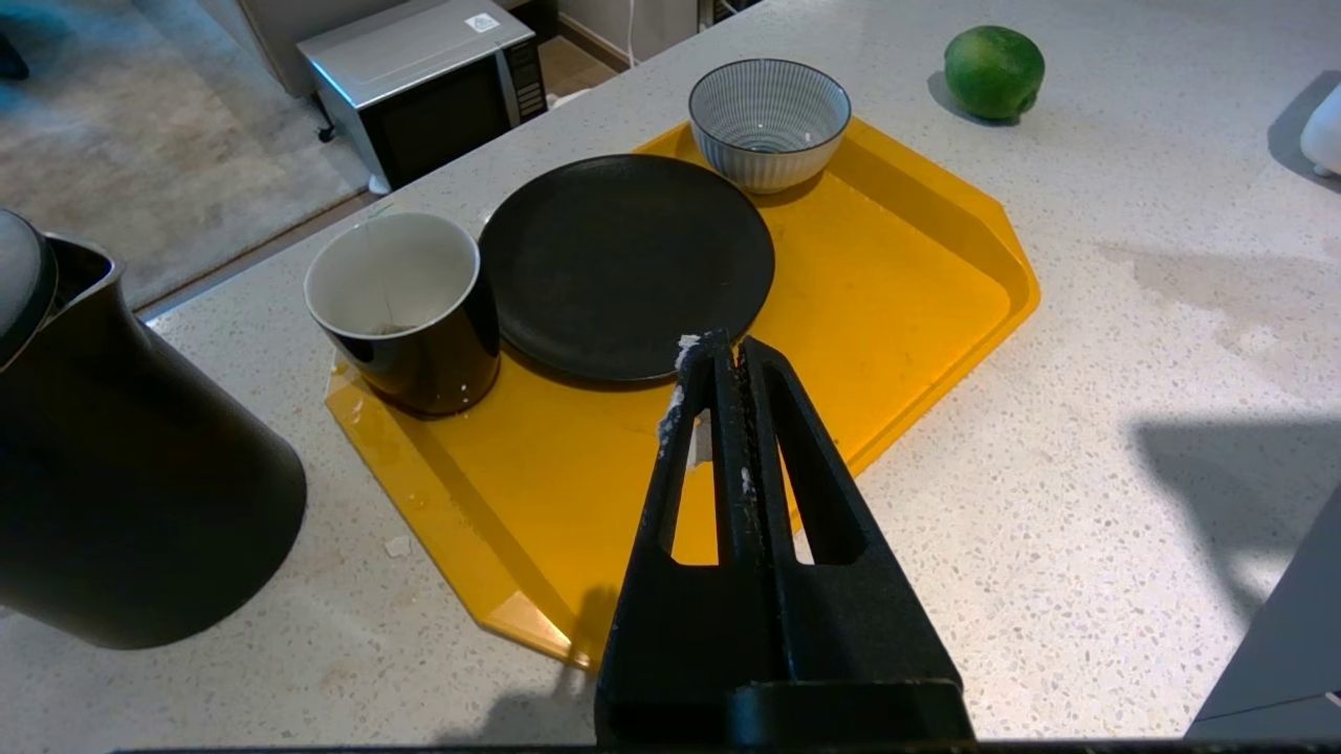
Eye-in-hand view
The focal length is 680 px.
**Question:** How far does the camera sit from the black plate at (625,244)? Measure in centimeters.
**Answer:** 48.2

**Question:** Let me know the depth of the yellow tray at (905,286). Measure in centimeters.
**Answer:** 47.5

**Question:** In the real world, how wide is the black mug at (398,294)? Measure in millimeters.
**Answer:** 116

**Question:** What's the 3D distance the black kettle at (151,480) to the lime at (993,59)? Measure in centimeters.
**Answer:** 62.1

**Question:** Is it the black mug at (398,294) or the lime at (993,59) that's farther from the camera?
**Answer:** lime

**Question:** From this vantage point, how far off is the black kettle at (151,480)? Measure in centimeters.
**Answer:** 29.0

